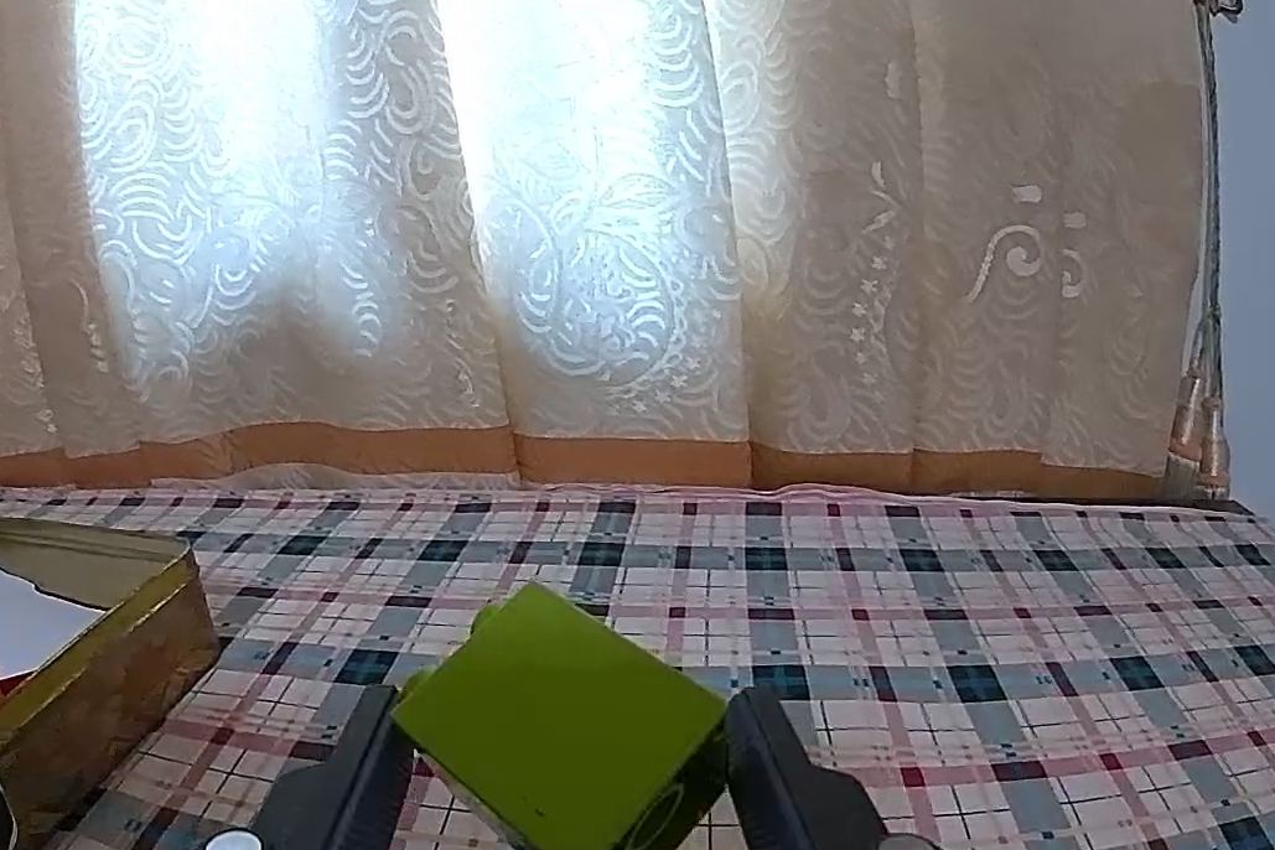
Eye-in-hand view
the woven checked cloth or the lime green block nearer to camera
The lime green block.
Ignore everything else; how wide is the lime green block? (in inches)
Around 1.7 in.
